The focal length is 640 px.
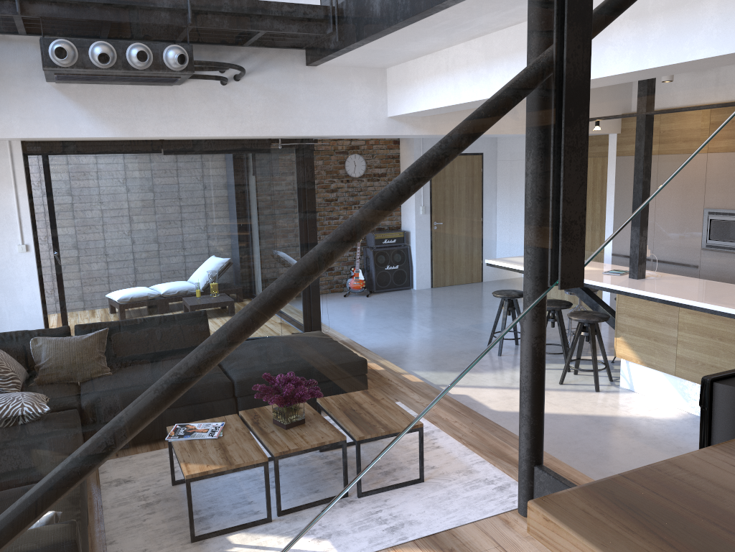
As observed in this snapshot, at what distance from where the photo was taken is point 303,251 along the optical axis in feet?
1.54

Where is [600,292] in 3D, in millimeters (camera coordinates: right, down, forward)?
(2908, 79, 7945)

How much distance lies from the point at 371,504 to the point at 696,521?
3.04 metres

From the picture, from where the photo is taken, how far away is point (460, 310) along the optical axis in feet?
1.76

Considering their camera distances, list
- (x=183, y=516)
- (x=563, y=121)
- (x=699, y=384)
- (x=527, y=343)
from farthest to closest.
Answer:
(x=699, y=384)
(x=527, y=343)
(x=563, y=121)
(x=183, y=516)

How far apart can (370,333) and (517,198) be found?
0.57 feet

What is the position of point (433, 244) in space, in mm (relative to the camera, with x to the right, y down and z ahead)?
(54, -34, 514)

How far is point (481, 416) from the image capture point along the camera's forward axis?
4.75m

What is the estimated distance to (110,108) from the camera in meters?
0.40

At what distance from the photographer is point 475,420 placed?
4.67m

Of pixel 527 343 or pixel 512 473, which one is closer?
pixel 527 343

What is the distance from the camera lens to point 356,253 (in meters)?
0.49

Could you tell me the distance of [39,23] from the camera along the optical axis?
377mm

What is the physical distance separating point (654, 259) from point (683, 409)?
2567 millimetres

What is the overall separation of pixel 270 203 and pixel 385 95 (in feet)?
0.39

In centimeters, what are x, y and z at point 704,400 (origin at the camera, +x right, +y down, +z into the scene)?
(37, 13, 70)

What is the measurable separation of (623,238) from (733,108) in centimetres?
739

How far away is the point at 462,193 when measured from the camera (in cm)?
52

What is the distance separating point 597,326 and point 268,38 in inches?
220

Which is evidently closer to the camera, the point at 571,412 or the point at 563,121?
the point at 563,121

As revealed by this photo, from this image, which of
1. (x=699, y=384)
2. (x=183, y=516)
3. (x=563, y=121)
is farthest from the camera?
(x=699, y=384)

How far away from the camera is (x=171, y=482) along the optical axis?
1.49 feet

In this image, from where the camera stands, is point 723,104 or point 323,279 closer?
point 323,279
